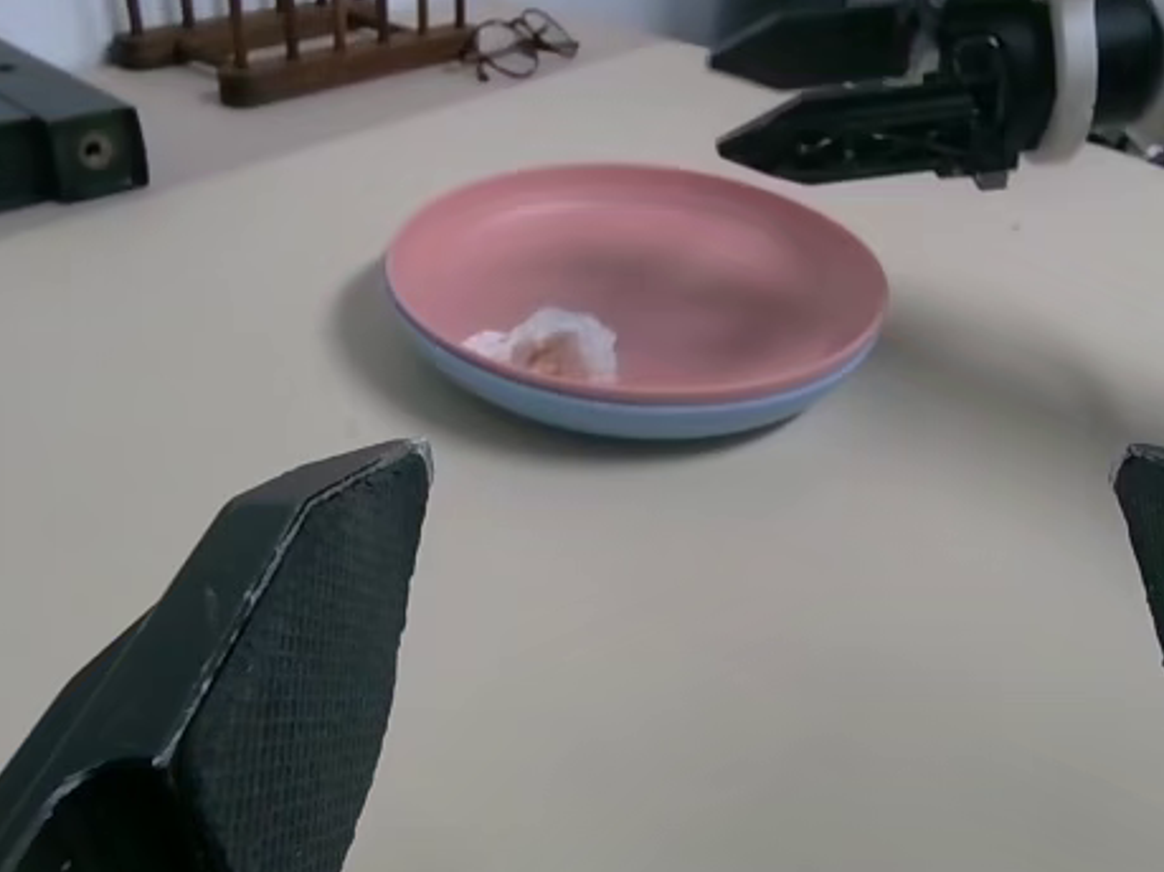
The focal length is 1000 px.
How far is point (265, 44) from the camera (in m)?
0.684
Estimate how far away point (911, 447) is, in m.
0.350
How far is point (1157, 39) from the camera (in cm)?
31.0
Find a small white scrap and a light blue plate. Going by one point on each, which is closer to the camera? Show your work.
Small white scrap: pixel (569, 346), depth ~ 36.7 cm
Light blue plate: pixel (625, 422), depth ~ 31.4 cm
Comparison: 31.4 < 36.7
Answer: light blue plate
